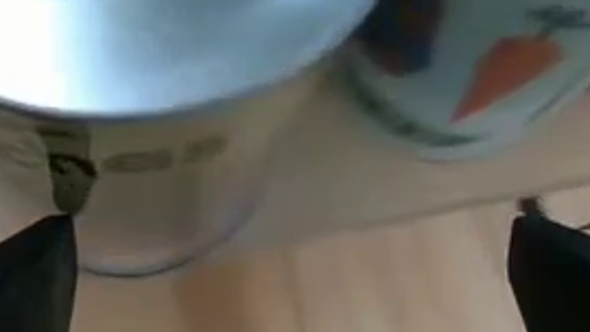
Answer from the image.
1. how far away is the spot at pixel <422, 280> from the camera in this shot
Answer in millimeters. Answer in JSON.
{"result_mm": 328}
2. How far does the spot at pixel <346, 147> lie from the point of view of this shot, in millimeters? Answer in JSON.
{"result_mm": 182}
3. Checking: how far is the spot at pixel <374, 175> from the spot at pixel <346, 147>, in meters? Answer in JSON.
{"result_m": 0.010}
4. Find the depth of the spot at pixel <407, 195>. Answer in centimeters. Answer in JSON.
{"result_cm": 18.2}
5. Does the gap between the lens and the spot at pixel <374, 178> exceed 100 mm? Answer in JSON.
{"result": true}
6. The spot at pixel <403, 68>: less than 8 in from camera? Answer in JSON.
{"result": true}
